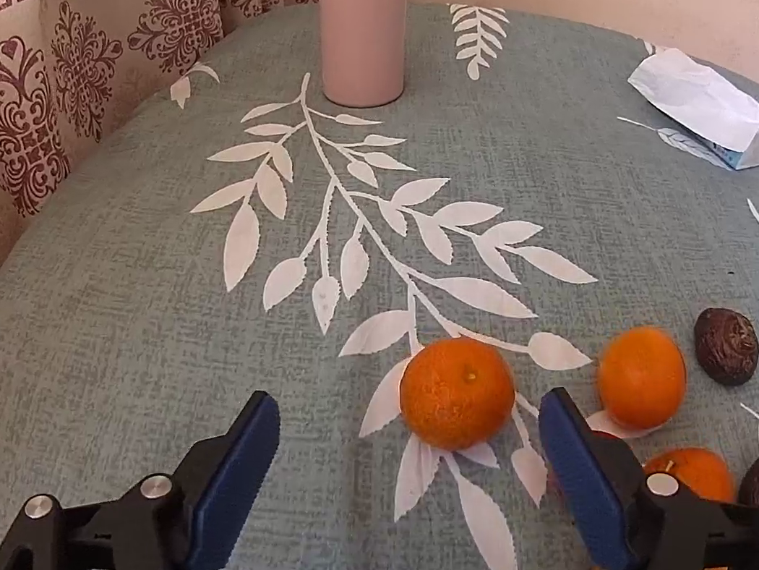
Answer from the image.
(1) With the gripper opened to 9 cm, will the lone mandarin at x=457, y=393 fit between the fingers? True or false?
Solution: True
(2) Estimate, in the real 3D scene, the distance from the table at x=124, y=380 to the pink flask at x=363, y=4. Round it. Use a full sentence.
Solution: Measured in 3D, the distance from the table at x=124, y=380 to the pink flask at x=363, y=4 is 27 cm.
